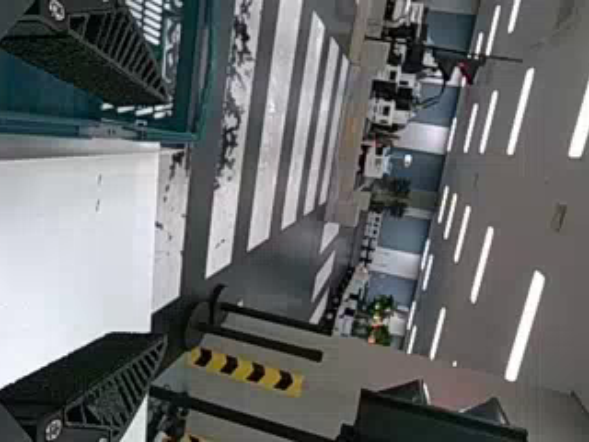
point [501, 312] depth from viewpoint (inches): 187.6
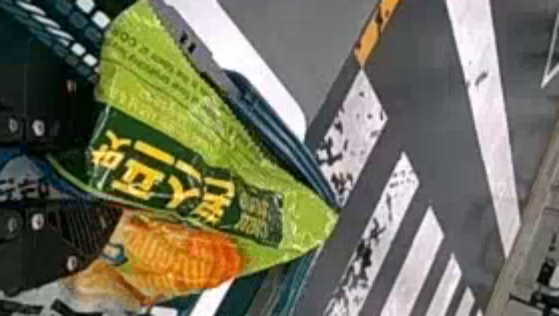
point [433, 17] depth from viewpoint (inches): 96.2
